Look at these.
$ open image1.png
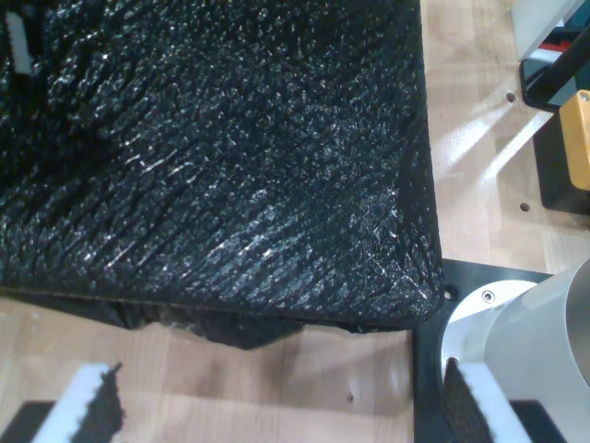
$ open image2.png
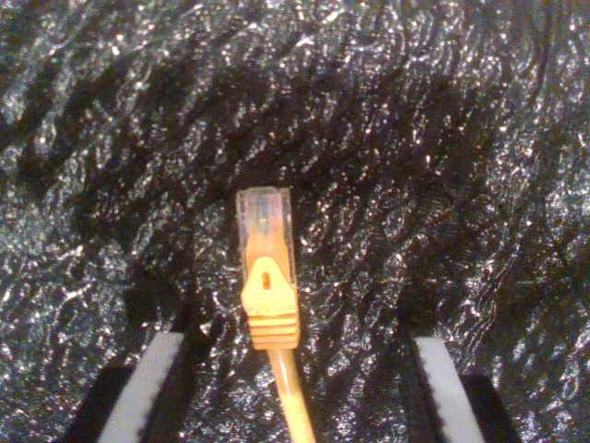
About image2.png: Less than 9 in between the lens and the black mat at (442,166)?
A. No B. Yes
B. Yes

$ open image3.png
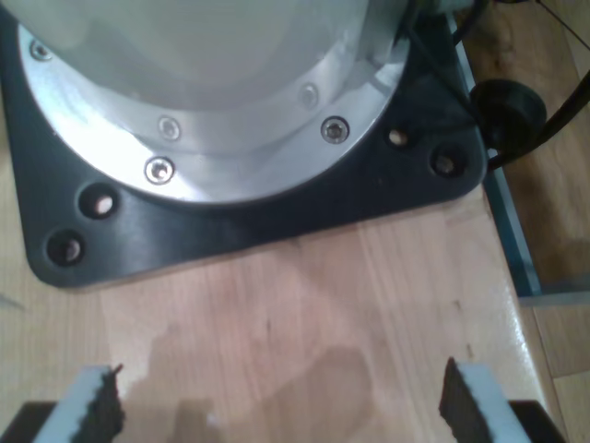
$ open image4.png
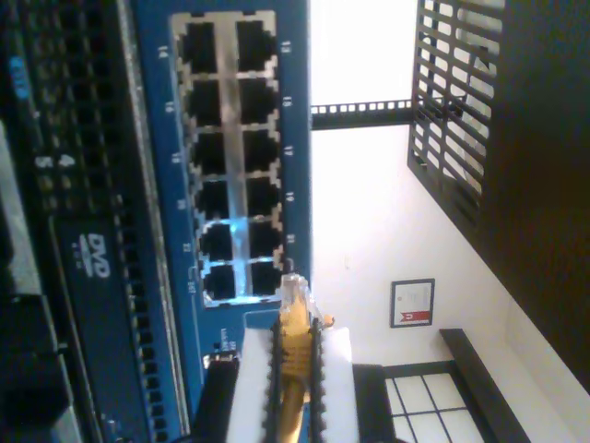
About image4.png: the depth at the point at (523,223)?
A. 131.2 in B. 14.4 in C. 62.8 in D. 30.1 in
B. 14.4 in

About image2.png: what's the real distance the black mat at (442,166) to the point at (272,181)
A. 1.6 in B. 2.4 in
A. 1.6 in

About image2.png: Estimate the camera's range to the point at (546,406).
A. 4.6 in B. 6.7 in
B. 6.7 in

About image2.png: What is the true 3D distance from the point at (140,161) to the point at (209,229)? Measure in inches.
0.9 in

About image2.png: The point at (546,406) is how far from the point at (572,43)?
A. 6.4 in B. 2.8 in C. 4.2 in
C. 4.2 in

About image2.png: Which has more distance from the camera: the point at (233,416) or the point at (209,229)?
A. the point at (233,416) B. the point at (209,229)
A. the point at (233,416)

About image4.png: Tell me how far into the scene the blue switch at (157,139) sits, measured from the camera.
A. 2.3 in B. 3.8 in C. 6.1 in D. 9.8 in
C. 6.1 in

